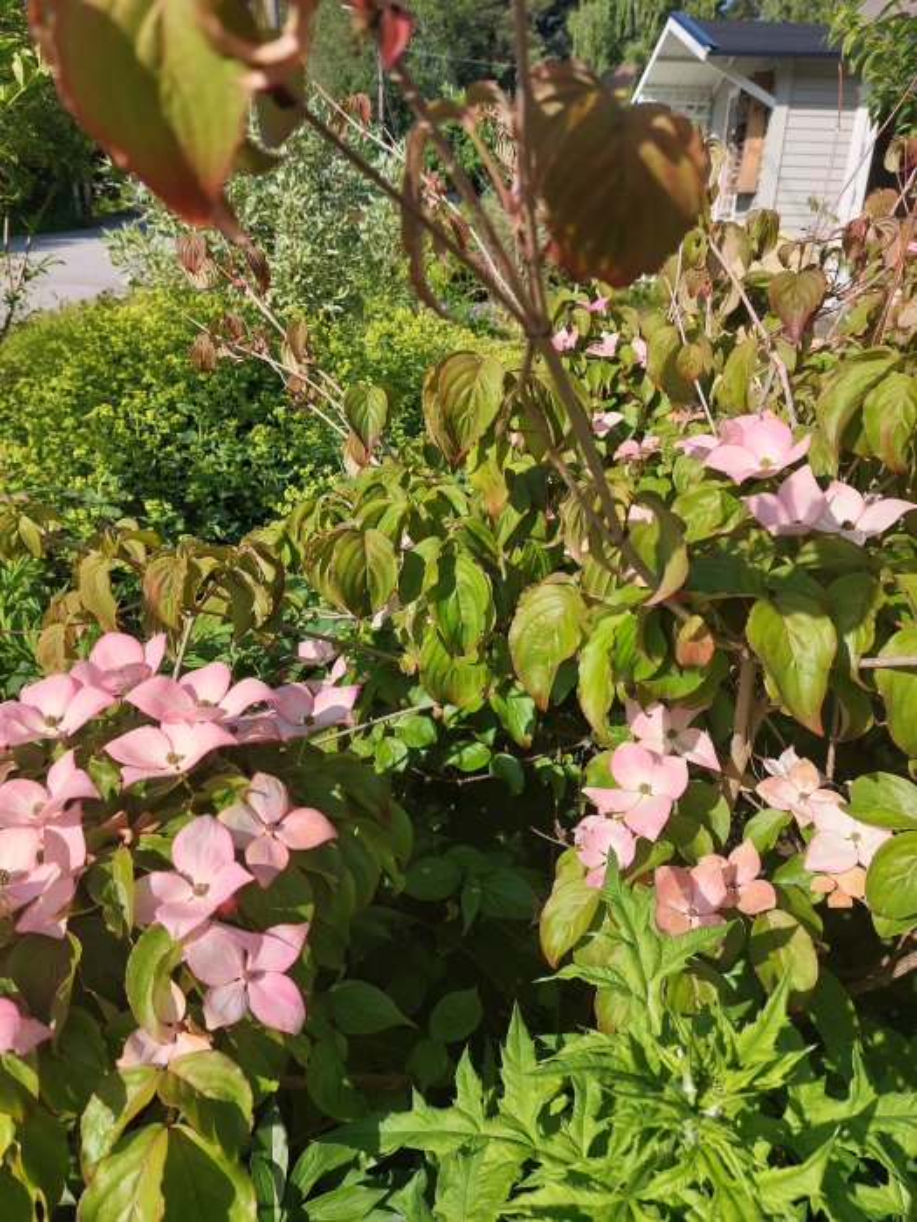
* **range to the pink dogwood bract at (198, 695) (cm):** 71.5
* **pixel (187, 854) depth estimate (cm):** 69.5
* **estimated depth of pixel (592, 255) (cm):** 64.4
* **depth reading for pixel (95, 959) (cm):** 70.3
